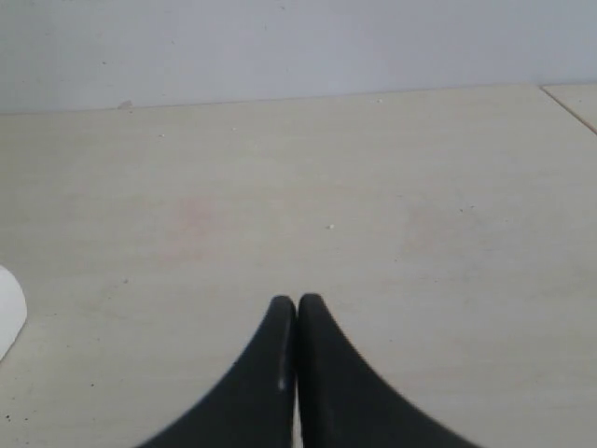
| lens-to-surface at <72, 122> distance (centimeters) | 61.7 |
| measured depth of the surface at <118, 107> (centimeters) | 64.6 |
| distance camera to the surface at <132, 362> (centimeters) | 30.3 |
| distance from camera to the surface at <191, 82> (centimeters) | 62.6 |
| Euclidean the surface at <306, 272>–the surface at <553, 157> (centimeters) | 30.0 |
